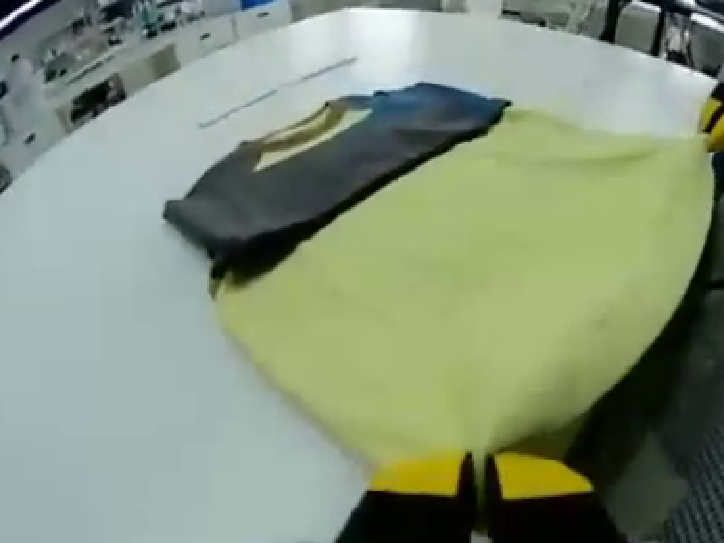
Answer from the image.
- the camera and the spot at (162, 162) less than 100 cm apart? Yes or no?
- yes
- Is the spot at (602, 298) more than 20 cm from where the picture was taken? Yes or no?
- no
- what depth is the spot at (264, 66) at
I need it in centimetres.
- 74.1 cm
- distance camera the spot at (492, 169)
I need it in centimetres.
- 30.4 cm
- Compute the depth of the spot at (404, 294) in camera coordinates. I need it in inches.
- 8.5 in
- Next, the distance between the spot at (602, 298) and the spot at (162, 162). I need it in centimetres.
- 53.1 cm
